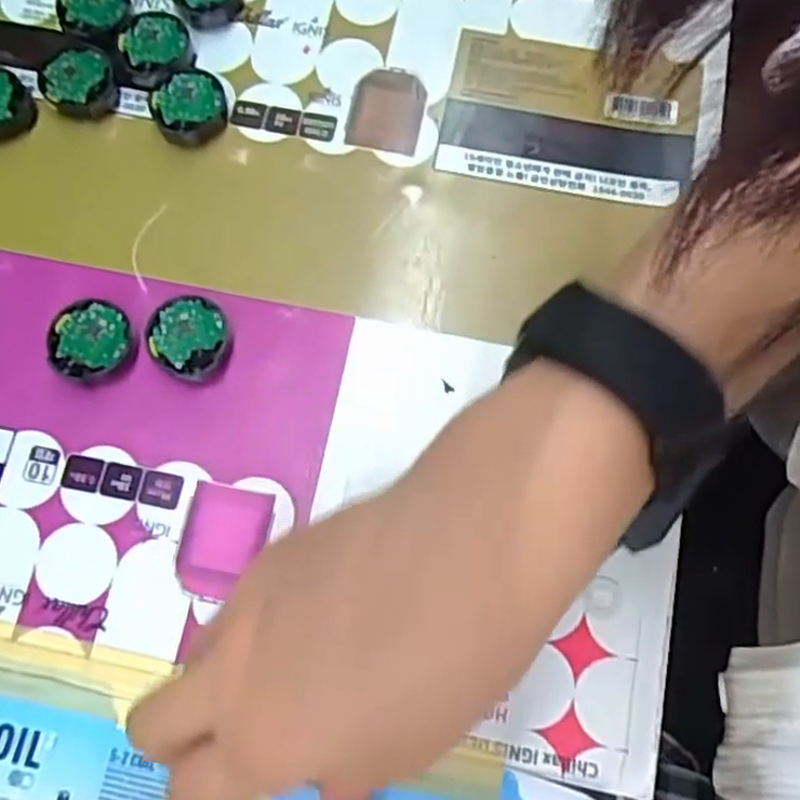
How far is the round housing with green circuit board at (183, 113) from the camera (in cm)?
30.9
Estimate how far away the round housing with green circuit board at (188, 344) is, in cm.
28.2
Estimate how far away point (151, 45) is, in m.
0.31
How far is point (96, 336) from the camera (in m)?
0.28
